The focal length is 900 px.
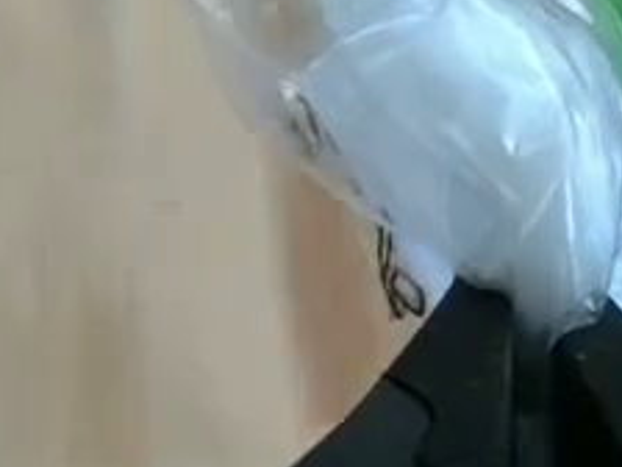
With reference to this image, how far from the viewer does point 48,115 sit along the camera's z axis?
0.814 ft

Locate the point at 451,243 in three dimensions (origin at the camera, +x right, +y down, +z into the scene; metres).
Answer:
(0.015, 0.001, 0.097)

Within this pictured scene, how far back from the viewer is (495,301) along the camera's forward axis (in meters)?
0.09

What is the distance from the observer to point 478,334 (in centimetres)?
8.4

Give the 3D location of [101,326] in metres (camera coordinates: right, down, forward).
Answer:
(-0.052, 0.023, 0.241)

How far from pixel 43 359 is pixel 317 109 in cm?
15.1

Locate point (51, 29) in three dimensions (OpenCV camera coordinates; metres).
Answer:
(-0.070, -0.056, 0.254)

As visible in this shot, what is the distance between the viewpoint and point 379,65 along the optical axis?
0.10 m

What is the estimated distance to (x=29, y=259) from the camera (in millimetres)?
238

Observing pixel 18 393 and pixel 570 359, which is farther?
pixel 18 393

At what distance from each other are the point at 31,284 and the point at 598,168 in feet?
0.57

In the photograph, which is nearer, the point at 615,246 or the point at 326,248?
the point at 615,246

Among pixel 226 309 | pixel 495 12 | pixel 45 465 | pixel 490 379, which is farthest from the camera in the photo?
pixel 226 309

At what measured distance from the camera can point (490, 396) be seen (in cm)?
7.2

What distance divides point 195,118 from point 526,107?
0.595ft

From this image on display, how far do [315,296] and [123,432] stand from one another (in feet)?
0.21

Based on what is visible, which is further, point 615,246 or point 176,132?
point 176,132

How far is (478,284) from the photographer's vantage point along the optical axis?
0.318ft

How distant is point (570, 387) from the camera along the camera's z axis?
0.08 meters

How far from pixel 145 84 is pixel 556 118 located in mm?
185

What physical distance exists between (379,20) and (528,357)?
0.04 metres

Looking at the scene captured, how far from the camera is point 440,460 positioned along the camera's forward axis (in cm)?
6.3

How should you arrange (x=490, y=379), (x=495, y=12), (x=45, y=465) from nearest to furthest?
(x=490, y=379), (x=495, y=12), (x=45, y=465)
